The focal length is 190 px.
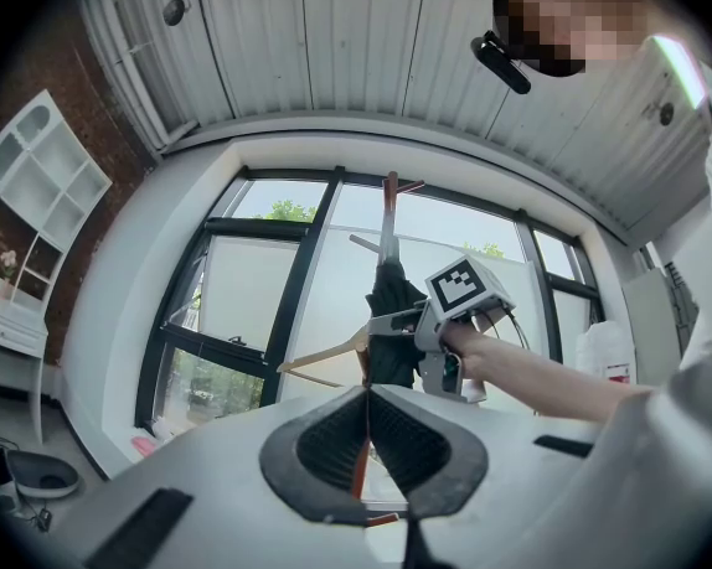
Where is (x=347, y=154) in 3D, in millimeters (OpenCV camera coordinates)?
(-69, -993, 1264)

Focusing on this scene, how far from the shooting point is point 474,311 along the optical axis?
0.609 feet

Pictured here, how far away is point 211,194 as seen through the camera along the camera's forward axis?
1.166 metres

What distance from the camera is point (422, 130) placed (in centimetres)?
107.2

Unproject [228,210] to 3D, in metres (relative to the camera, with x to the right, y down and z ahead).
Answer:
(-1.065, -0.624, 1.352)

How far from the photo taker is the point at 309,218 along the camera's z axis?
4.405 feet

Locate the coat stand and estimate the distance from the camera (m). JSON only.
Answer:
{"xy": [390, 215], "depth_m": 0.467}

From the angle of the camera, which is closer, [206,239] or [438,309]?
[438,309]

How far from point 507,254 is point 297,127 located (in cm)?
193.2

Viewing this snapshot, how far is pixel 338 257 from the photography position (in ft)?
3.770

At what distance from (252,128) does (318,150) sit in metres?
0.619

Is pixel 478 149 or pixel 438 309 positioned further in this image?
pixel 478 149

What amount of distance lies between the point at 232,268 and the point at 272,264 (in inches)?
12.30

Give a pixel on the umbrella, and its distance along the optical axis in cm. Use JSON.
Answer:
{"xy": [395, 298], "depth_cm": 29.9}

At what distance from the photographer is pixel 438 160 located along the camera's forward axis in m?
1.161

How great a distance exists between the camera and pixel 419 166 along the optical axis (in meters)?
1.249

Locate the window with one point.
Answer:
(251, 295)

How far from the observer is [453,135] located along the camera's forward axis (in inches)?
41.56

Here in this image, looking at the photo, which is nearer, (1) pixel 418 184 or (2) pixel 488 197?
(1) pixel 418 184

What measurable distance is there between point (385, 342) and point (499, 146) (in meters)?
1.816
